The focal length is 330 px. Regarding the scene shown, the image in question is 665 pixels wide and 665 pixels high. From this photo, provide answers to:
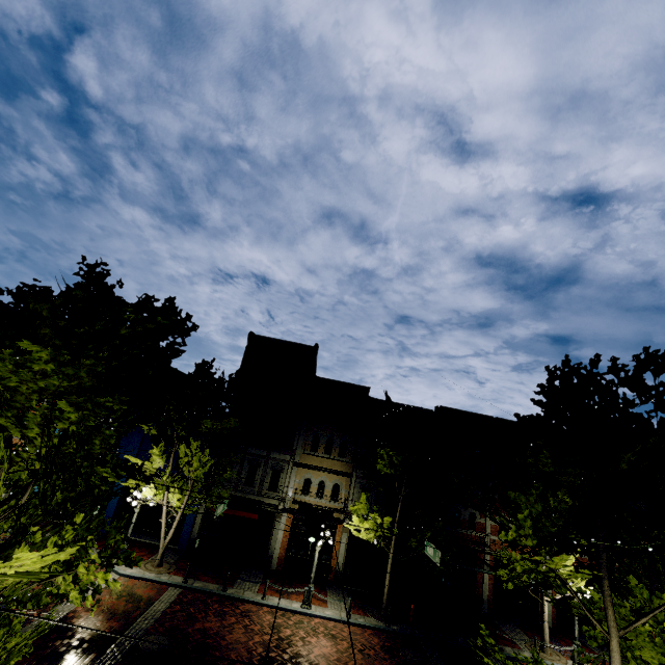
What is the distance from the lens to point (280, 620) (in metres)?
15.2

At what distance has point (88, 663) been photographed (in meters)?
10.6

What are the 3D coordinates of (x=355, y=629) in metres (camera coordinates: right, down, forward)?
(1.11, 14.12, 15.83)

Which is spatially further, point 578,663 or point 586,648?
point 586,648

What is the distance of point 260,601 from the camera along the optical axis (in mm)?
16266

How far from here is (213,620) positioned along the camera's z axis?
46.5ft

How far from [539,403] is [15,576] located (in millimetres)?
10351

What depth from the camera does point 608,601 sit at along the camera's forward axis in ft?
20.5

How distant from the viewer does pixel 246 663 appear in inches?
174

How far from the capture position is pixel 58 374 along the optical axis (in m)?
4.38

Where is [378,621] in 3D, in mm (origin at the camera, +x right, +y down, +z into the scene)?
(2314, 14483, 16641)

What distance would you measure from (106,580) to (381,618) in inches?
693

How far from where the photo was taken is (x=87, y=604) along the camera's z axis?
4.79m

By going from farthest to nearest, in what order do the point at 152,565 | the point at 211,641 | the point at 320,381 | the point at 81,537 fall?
the point at 320,381
the point at 152,565
the point at 211,641
the point at 81,537

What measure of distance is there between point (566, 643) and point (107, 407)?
26644 millimetres

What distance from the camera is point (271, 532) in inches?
834

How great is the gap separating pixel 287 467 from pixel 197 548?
23.3ft

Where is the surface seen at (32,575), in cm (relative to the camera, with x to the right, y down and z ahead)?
(-389, 315, 432)

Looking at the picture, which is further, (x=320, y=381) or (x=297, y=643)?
(x=320, y=381)

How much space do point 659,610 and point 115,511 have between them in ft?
84.0

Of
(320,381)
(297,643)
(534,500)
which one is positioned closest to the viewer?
(534,500)

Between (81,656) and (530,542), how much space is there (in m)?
14.3

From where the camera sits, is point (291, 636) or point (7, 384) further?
point (291, 636)
